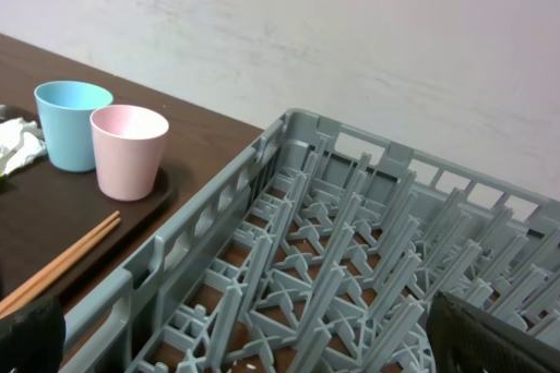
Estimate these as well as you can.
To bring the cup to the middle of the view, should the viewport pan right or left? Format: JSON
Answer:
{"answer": "left"}
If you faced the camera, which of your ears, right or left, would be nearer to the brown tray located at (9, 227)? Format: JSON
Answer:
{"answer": "right"}
